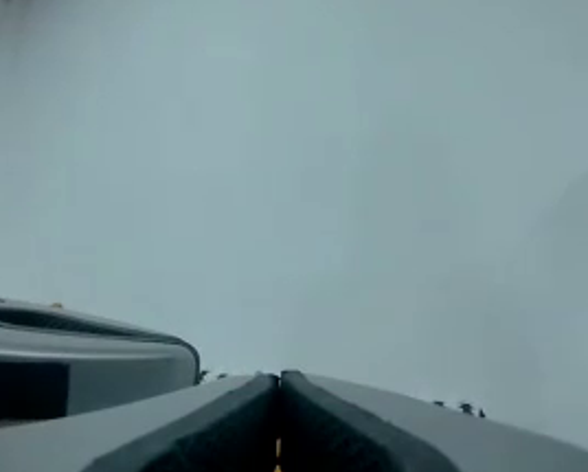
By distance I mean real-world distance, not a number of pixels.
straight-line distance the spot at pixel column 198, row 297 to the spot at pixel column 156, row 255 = 8.5 inches
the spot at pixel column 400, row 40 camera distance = 32.3 inches
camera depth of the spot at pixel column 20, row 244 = 54.9 inches
